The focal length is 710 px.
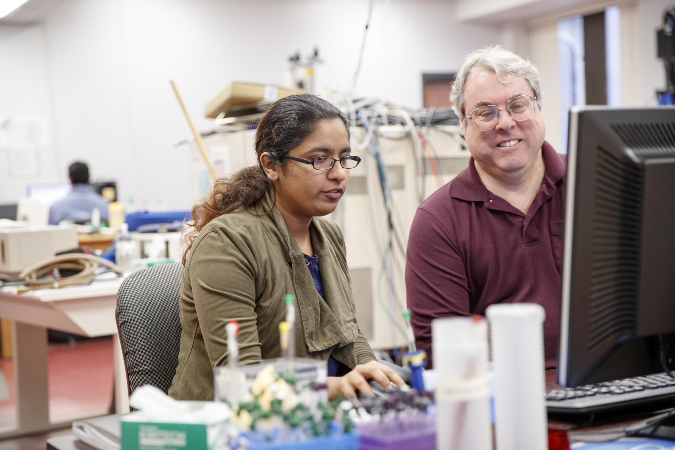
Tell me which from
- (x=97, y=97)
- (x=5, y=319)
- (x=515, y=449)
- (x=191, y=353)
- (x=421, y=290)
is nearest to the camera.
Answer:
(x=515, y=449)

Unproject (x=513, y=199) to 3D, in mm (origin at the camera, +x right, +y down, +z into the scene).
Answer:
(414, -60, 1673)

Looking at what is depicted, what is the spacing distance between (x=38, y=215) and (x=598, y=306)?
5.09 meters

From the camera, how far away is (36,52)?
6.22 meters

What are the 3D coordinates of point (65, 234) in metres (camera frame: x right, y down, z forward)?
(-1.11, 0.04, 2.91)

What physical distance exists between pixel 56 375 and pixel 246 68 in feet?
10.8

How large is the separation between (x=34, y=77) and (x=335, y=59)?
271 cm

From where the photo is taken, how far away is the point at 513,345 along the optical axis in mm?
729

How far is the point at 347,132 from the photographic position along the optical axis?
4.91ft

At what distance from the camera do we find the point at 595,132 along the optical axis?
83cm

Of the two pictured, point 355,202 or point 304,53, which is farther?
point 304,53

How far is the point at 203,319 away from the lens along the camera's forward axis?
1.26 meters

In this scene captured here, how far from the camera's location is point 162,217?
311cm

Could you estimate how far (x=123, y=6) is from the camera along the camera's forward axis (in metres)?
6.02

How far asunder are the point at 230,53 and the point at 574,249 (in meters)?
5.88

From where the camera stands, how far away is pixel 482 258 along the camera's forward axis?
1.61 metres

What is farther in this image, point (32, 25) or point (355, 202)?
point (32, 25)

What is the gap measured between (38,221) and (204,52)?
207 cm

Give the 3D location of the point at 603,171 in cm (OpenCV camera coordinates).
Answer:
(31, -6, 83)

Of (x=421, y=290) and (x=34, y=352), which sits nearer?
(x=421, y=290)

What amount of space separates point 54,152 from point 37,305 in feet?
13.8

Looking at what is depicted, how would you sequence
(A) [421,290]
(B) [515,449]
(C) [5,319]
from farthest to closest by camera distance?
(C) [5,319], (A) [421,290], (B) [515,449]

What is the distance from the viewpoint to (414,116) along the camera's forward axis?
3252 millimetres
